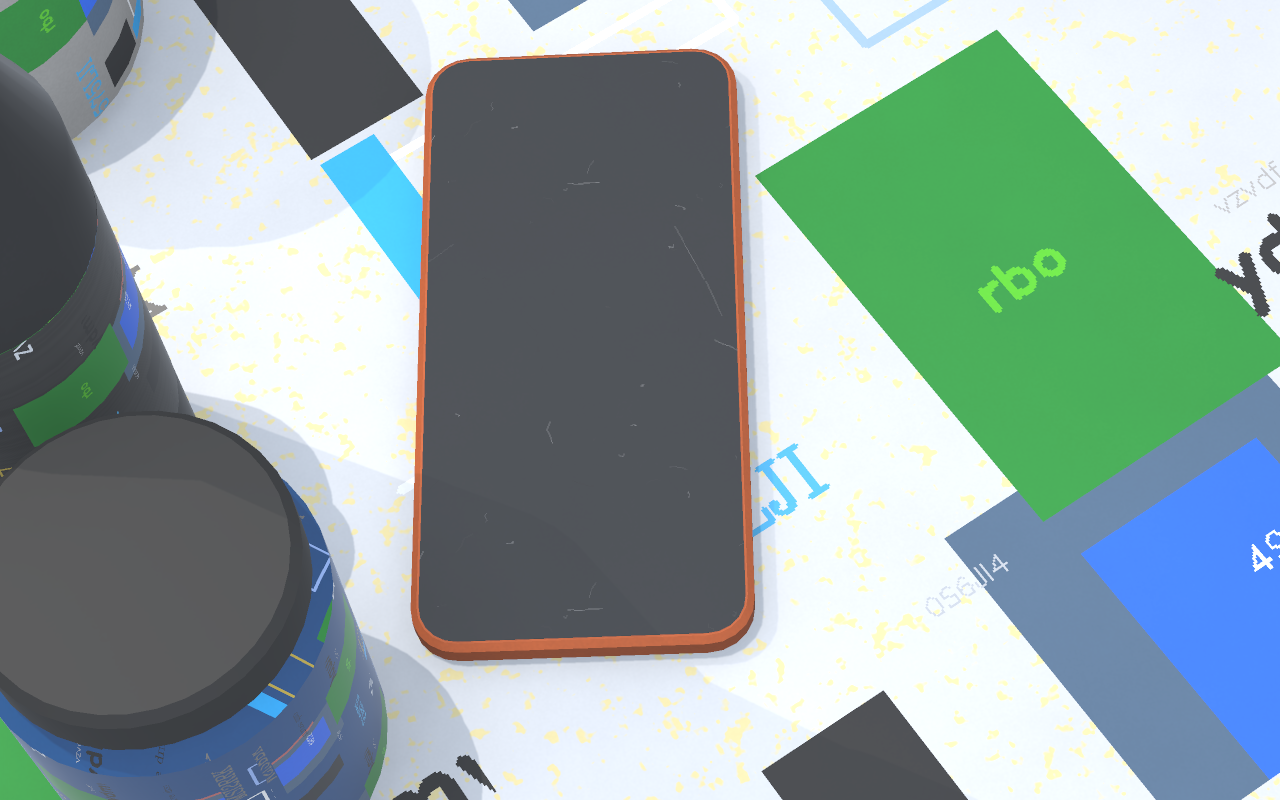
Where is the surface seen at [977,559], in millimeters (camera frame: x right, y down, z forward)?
(76, 36, 603)

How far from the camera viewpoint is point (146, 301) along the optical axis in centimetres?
64.7

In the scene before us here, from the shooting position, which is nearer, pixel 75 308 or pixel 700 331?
pixel 75 308

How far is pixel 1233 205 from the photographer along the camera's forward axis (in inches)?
25.28

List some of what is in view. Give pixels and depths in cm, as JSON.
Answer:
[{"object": "jar", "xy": [178, 622], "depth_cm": 49.7}]

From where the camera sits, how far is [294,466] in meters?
0.62

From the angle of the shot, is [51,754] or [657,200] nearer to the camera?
[51,754]

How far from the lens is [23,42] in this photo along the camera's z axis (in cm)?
62.6

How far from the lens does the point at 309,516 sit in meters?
0.53

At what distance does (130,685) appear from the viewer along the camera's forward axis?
0.49m

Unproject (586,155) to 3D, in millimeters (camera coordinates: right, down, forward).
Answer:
(-13, -59, 650)

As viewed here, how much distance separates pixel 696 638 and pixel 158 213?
0.18 meters

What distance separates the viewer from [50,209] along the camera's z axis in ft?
1.63

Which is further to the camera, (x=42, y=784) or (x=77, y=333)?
(x=42, y=784)

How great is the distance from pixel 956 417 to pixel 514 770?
0.13 m

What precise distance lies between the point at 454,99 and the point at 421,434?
92mm

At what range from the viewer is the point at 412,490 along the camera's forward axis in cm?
62.0

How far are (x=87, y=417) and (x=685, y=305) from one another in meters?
0.15
